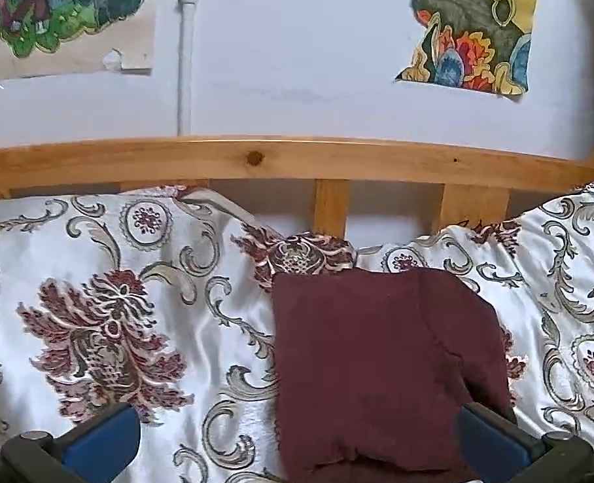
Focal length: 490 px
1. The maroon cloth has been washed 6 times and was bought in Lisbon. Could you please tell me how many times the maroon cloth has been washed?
The maroon cloth has been washed 6 times.
2. Estimate how far the folded maroon garment near (384, 375) lies from the wooden bed rail near (266, 162) in the physical scene. (Unit: centimeters) Leave out the unit.
33.8
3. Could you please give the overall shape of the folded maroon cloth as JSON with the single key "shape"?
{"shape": "roughly rectangular"}
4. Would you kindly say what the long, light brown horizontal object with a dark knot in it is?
A wooden bed rail
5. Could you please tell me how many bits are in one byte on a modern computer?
Eight bits
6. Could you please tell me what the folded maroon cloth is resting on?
A white floral-patterned fabric
